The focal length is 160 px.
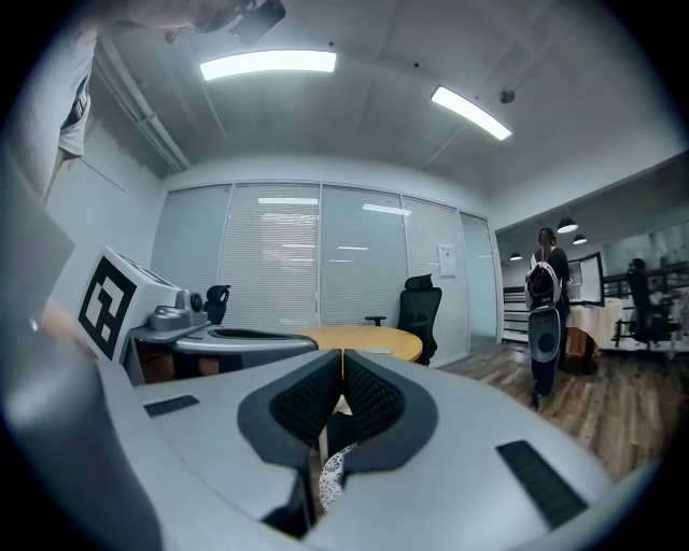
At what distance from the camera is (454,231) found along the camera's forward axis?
215.7cm

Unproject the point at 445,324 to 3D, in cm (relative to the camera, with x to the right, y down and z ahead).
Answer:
(133.4, 69.2, 190.1)

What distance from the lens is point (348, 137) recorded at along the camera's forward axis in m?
2.013

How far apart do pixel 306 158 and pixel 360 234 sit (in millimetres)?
1269

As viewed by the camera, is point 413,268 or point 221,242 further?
point 413,268

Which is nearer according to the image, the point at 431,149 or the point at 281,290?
the point at 281,290

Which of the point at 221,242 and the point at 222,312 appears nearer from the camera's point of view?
the point at 222,312

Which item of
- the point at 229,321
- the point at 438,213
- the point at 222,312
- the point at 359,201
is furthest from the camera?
the point at 438,213

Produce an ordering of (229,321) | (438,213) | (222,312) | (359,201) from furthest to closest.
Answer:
(438,213) → (359,201) → (229,321) → (222,312)

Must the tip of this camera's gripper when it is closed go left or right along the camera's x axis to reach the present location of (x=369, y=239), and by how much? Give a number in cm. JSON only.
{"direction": "right", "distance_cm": 29.8}

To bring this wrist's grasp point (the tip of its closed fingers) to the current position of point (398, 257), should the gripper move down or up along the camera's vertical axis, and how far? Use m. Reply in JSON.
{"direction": "up", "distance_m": 0.232}

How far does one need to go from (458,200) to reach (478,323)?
2.036 m

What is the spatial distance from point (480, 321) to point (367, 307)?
1957mm

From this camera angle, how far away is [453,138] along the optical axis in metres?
1.507

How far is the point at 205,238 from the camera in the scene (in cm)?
148.5

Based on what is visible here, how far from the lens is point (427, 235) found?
204.1 centimetres

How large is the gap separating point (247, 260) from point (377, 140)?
2551mm

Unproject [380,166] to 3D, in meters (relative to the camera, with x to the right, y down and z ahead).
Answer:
(0.515, -1.536, 2.066)

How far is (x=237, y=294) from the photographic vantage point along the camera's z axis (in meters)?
1.490

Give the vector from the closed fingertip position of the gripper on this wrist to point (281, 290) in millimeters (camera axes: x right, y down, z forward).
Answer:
(-641, 127, 1483)

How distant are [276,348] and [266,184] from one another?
2.159 meters

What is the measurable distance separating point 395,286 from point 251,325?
1.627 metres

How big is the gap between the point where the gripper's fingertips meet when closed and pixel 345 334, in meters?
1.154

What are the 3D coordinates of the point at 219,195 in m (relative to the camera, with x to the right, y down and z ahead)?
(-1.538, -0.946, 1.577)

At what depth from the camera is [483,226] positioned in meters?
2.372

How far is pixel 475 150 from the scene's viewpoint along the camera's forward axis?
6.574ft

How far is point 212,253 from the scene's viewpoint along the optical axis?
4.870 ft
